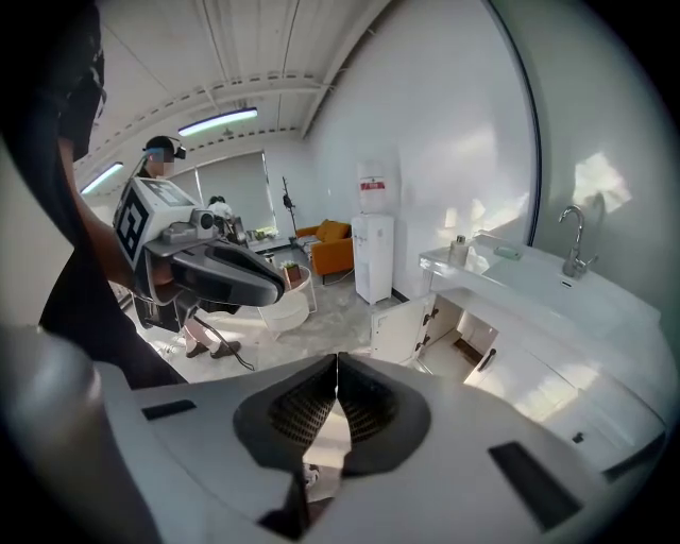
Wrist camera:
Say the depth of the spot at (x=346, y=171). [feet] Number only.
6.3
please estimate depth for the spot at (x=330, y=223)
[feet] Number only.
8.7
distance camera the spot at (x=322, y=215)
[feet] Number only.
11.4
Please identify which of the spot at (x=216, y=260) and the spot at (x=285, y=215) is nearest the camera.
spot at (x=216, y=260)
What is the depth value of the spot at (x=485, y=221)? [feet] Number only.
2.2
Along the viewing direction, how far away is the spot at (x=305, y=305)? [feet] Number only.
4.7
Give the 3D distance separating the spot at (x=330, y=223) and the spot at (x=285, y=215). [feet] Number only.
5.7
